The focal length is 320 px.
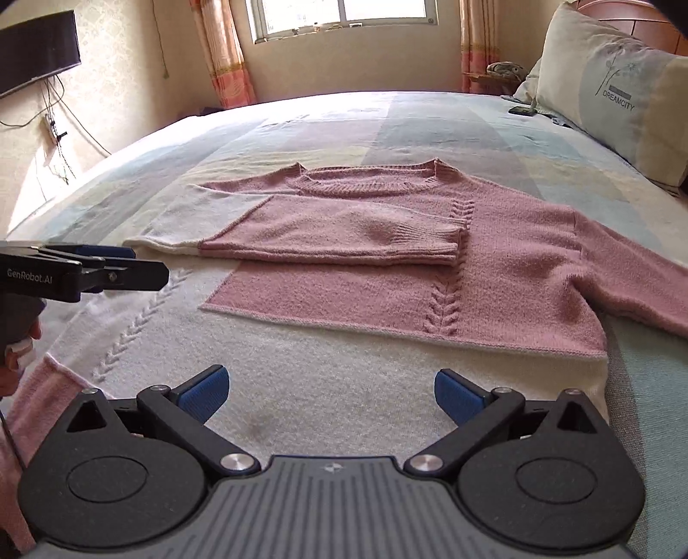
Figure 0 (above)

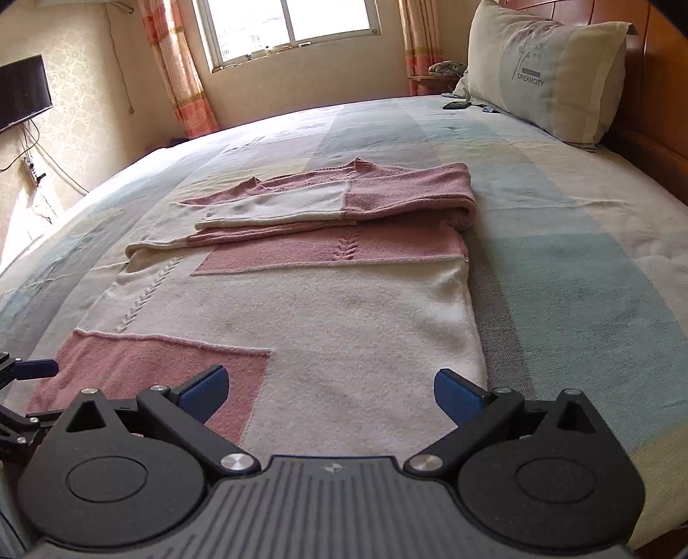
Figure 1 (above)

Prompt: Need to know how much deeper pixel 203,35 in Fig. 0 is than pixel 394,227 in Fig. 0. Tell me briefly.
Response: It's 149.8 cm farther away.

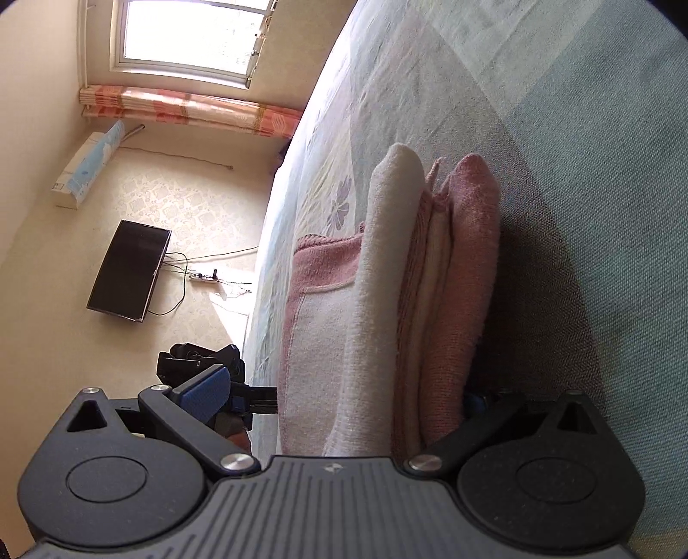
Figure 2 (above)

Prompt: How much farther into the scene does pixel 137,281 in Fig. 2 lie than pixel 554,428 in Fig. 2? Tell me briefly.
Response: Approximately 180.2 cm.

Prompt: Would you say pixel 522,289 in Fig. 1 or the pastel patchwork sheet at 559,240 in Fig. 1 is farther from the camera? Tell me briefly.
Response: Probably the pastel patchwork sheet at 559,240 in Fig. 1.

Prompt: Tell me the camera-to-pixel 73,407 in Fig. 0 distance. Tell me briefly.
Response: Somewhere near 6.6 cm.

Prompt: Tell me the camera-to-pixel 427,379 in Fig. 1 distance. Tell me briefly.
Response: Approximately 19.4 cm.

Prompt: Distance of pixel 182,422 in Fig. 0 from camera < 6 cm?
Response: No.

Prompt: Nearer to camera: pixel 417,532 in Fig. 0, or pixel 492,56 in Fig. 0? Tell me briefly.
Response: Pixel 417,532 in Fig. 0 is the nearer one.

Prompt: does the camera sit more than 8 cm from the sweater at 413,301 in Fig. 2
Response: Yes.

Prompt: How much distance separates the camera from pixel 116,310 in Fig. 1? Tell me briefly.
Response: That's 32.6 cm.

